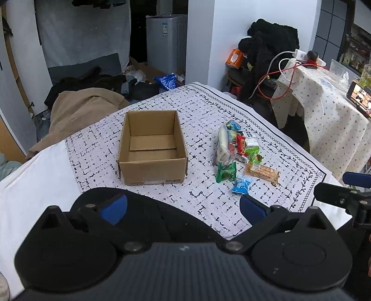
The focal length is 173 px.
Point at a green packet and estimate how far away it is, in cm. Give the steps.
Pixel: (225, 172)
Endpoints: (215, 172), (236, 171)
Size in pixels = sqrt((236 - 215)**2 + (172 - 171)**2) = 21 px
True size ~ 5.8 cm
Distance from the camera = focal length * true size / size in pixels = 173 * 5.8 / 21 = 47.8 cm
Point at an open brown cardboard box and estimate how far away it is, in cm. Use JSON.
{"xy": [151, 148], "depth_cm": 53.0}
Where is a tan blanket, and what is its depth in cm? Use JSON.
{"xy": [81, 111], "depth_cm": 74.4}
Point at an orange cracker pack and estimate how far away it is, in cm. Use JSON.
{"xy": [263, 172], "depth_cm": 45.4}
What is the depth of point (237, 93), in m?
1.090
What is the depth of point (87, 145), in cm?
53.7
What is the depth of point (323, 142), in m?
0.533
